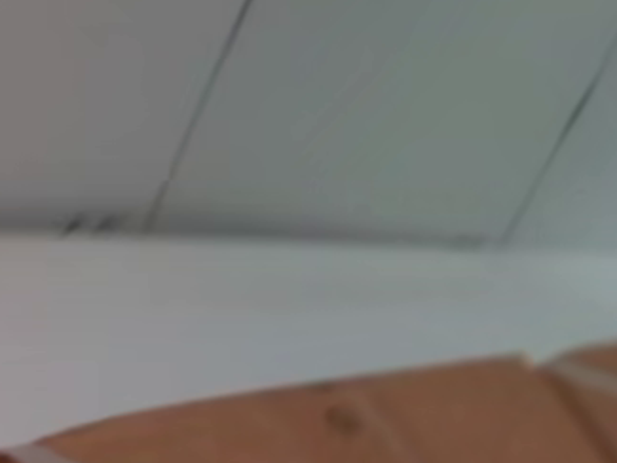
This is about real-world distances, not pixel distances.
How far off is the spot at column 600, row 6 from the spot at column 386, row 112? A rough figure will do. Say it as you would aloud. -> Two hundred twenty-seven millimetres
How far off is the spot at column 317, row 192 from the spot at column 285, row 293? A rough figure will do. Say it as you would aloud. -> One hundred eight millimetres
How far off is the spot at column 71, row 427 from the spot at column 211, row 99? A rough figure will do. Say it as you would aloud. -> Two hundred seventy-one millimetres
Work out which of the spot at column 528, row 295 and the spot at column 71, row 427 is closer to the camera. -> The spot at column 71, row 427
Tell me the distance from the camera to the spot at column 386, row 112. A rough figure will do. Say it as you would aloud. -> Eight hundred ninety-one millimetres
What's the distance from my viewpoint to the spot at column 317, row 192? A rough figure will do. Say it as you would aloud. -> Nine hundred one millimetres
